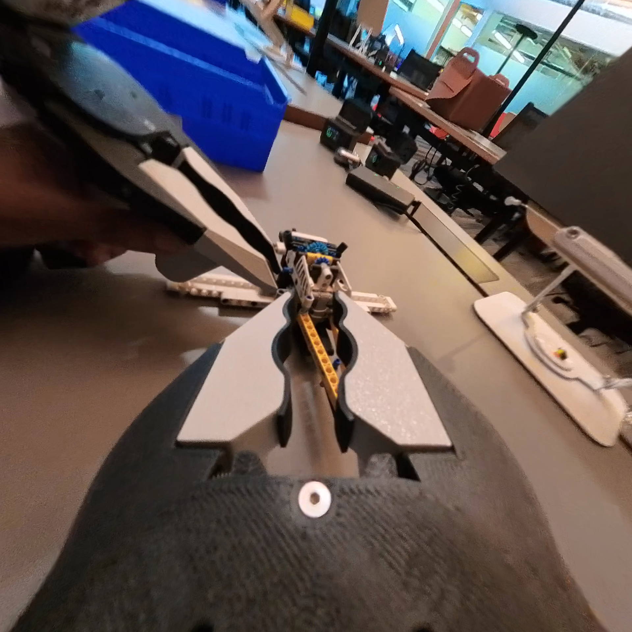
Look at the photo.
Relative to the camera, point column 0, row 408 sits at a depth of 5.4 inches.
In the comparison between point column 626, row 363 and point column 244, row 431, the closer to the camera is point column 244, row 431.
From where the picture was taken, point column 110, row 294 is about 7.8 inches away.
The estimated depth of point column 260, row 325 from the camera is 4.1 inches.
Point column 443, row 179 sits 73.4 inches from the camera.
